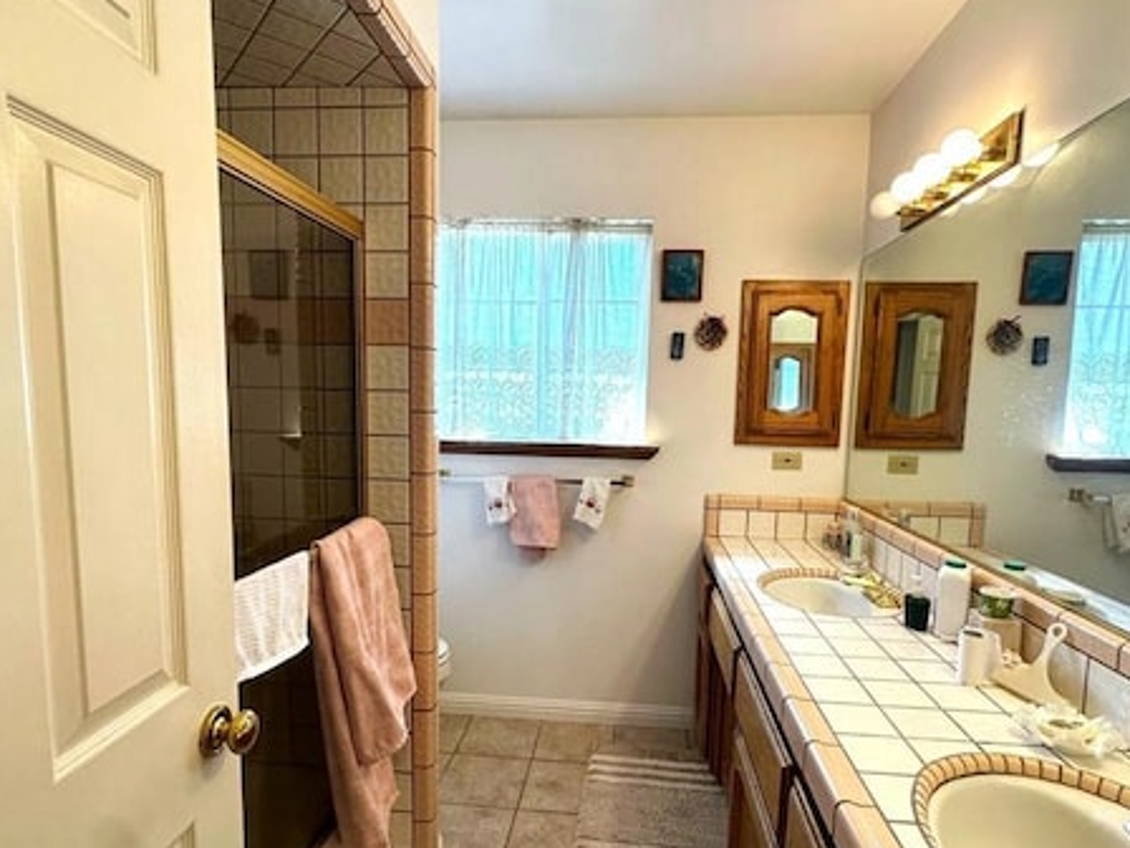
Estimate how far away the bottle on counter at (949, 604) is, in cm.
144.6
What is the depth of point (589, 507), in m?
2.51
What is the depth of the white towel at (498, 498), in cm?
253.3
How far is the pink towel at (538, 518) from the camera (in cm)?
252.3
